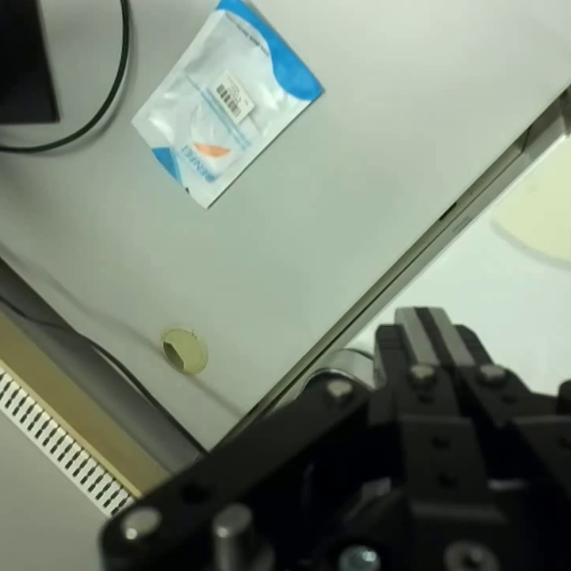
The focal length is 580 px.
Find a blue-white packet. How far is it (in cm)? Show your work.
Pixel: (239, 86)
Edges: (179, 59), (266, 145)
Span in pixels = √((266 - 179)² + (145 - 59)²) = 122 px
Real span ≈ 13.2 cm
Distance from the camera = focal length · real span / span in pixels = 580 · 13.2 / 122 = 62.8 cm
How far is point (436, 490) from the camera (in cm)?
8.7
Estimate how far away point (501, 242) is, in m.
0.411
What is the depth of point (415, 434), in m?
0.101
